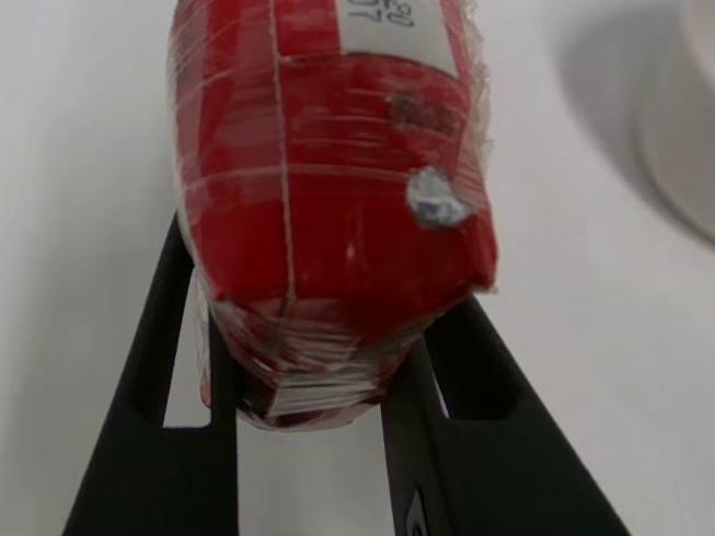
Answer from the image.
point (646, 91) observed depth:
0.30 m
point (19, 508) distance from point (646, 91):
0.27 m
point (579, 24) depth from viewpoint:
0.32 m
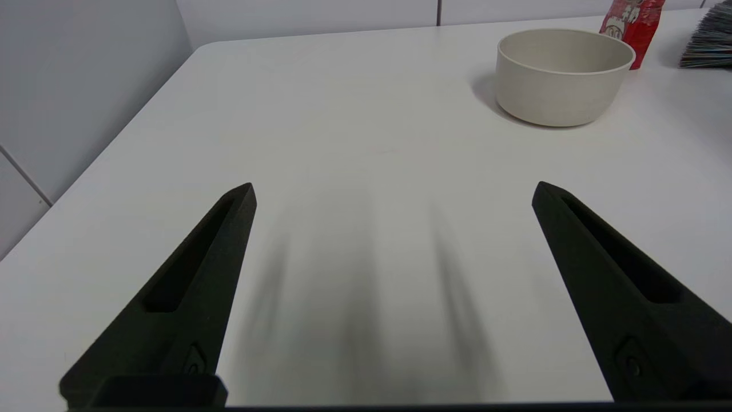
the milk near (632, 26) observed depth:
0.39 m
point (331, 316) distance from point (714, 42):
0.50 m
point (331, 316) depth from viewpoint:
0.21 m
